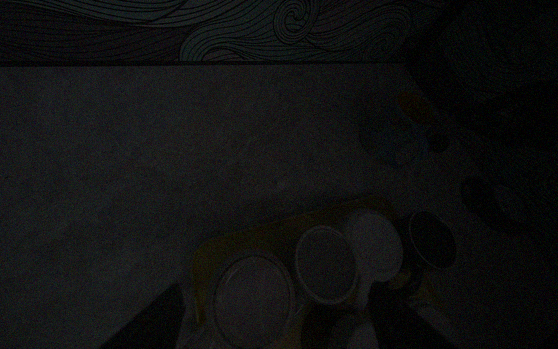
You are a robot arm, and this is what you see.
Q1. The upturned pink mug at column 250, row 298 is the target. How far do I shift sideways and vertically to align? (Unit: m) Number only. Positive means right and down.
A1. -0.021, 0.086

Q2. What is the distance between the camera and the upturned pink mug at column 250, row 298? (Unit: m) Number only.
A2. 0.181

